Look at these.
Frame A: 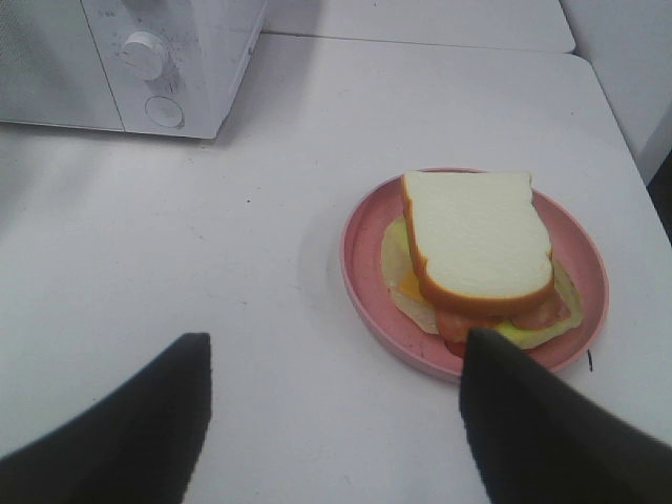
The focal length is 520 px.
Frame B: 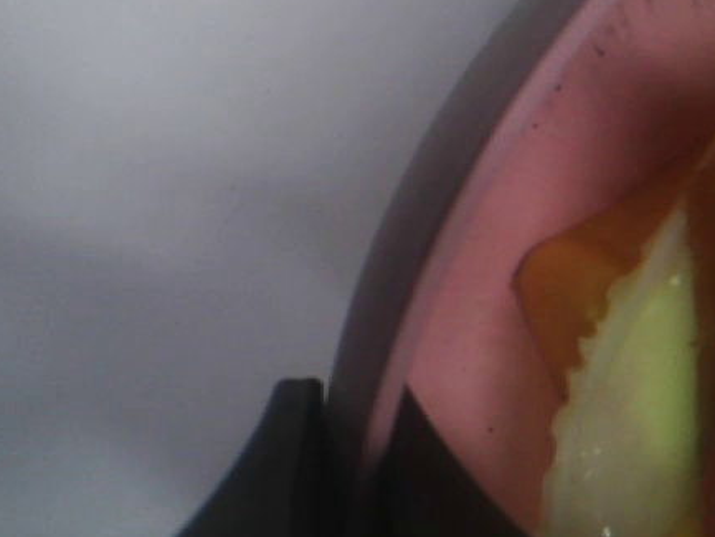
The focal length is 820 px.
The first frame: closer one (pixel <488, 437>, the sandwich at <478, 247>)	pixel <488, 437>
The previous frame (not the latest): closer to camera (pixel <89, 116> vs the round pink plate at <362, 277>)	round pink plate at <362, 277>
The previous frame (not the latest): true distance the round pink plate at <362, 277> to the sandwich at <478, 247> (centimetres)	10
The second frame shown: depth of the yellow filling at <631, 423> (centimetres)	12
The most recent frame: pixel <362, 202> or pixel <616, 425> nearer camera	pixel <616, 425>
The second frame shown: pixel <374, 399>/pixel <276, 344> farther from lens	pixel <276, 344>
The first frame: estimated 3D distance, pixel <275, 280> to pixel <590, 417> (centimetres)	37
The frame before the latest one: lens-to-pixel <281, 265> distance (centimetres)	45
